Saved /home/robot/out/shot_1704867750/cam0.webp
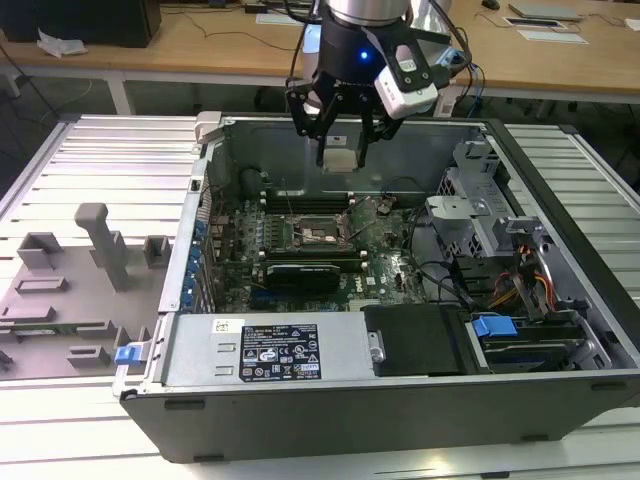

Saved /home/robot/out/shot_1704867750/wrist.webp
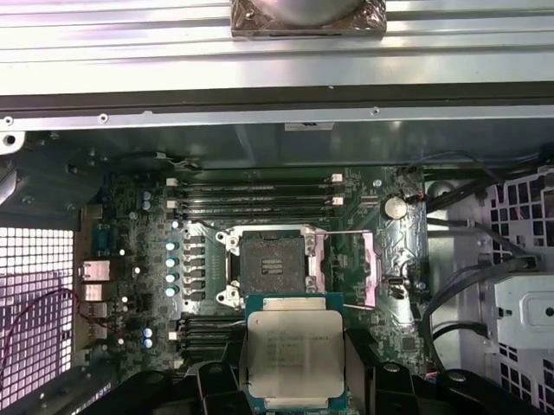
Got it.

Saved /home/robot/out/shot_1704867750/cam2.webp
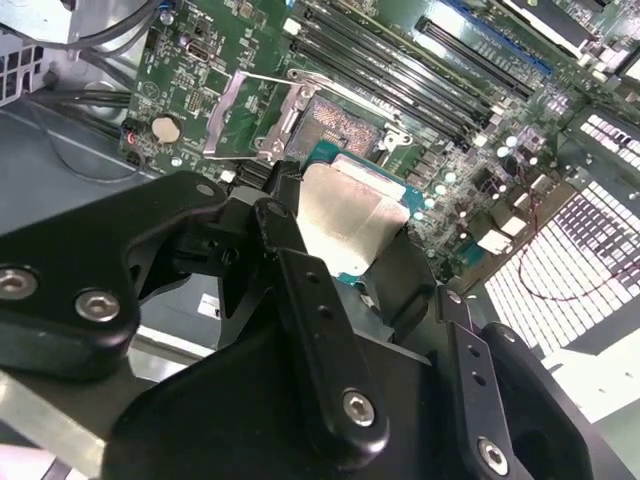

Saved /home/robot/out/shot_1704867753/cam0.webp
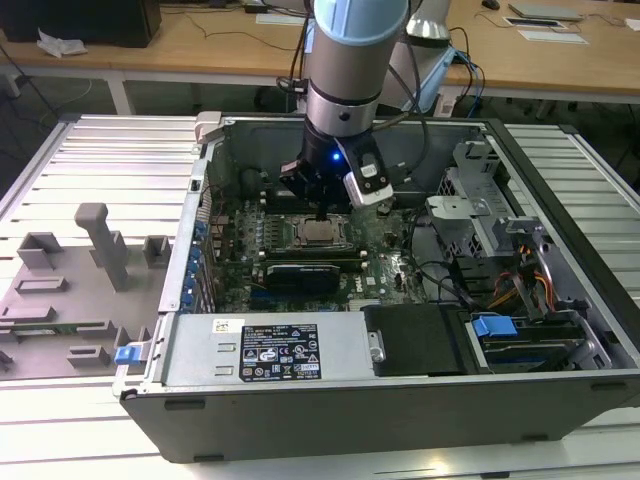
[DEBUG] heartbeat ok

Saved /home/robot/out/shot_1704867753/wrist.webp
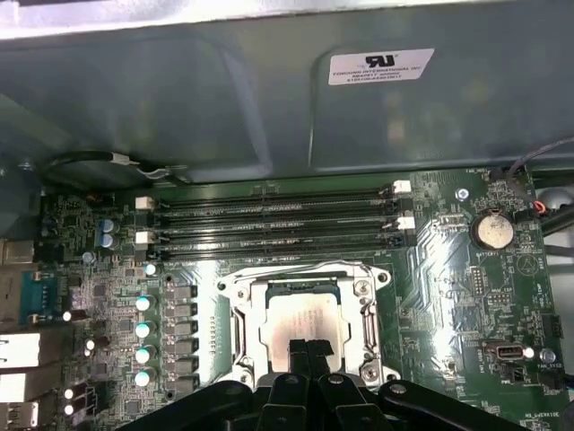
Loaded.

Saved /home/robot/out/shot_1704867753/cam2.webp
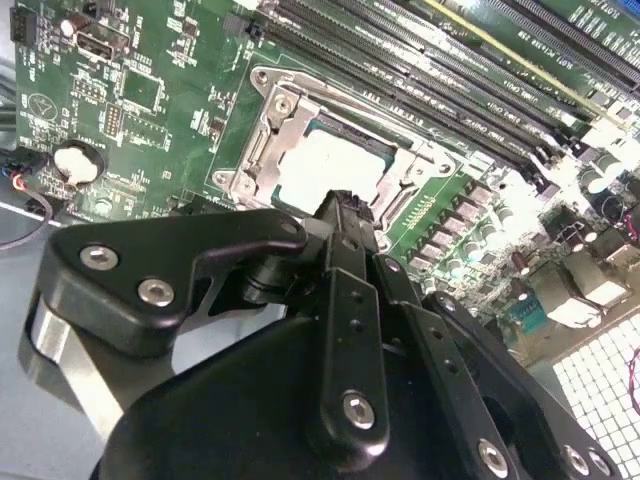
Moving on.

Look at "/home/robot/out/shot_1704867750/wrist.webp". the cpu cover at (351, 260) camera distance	0.31 m.
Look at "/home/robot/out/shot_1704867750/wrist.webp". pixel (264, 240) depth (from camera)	0.31 m.
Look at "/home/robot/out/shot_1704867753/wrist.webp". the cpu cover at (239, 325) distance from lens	0.20 m.
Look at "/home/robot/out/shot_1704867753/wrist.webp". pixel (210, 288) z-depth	0.21 m.
